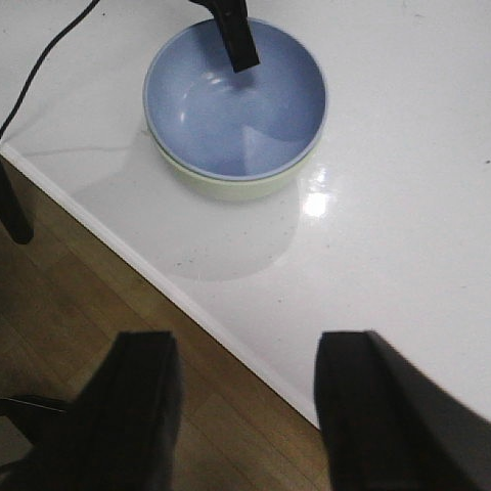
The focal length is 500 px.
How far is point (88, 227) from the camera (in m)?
0.398
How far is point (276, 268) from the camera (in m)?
0.382
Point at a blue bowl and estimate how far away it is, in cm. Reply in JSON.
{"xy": [226, 125], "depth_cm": 42.4}
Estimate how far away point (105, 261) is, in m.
1.207
